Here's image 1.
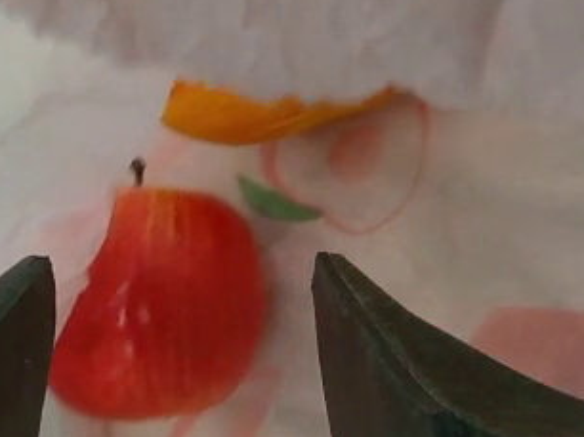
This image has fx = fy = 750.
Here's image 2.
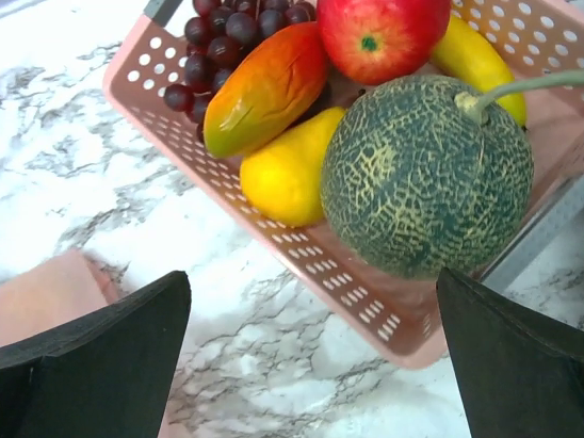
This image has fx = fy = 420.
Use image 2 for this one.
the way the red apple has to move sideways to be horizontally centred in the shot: left.
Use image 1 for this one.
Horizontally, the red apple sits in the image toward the left.
